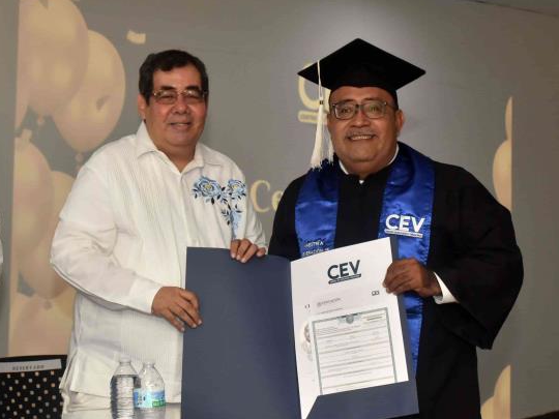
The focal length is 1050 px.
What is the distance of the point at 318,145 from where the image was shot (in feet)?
9.53

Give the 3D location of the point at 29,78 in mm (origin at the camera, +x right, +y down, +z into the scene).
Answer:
(-1095, -575, 4627)

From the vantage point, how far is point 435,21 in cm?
682

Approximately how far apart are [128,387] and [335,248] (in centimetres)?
63

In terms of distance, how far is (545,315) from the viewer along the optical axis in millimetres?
7657

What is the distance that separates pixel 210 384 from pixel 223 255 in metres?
0.33

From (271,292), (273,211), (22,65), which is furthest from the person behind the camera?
(273,211)

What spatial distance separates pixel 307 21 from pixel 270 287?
3.50 metres

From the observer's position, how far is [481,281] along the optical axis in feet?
8.62

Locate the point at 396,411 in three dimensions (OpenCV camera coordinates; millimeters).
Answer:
(282, 485, 2523)

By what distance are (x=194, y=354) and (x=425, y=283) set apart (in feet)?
2.00

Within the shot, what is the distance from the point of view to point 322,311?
8.58 feet

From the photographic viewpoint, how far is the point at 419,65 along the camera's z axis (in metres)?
6.59

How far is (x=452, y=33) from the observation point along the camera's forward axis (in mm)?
6941

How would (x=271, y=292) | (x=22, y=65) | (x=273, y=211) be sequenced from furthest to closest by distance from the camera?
1. (x=273, y=211)
2. (x=22, y=65)
3. (x=271, y=292)

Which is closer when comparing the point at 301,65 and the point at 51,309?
the point at 51,309

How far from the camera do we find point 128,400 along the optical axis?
2.62m

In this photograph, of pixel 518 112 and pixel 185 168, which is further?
pixel 518 112

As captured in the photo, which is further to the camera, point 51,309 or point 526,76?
point 526,76

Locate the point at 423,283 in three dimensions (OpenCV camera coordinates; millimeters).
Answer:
(350, 181, 2553)

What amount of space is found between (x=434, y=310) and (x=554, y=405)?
5479mm

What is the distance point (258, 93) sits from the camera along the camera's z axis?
567 centimetres

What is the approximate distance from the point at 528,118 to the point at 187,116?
4989 millimetres
